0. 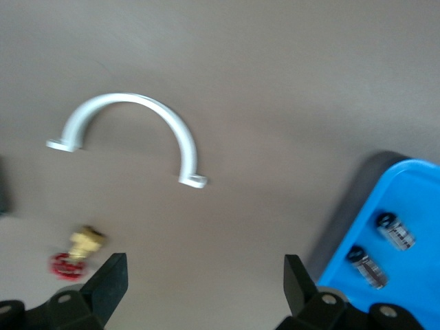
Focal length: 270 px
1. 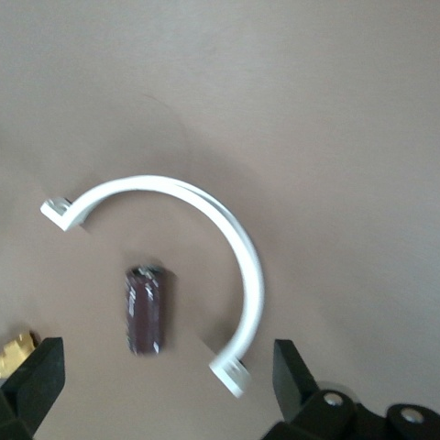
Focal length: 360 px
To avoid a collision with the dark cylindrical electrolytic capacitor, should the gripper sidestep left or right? right
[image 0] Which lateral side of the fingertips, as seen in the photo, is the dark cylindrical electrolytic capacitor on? right
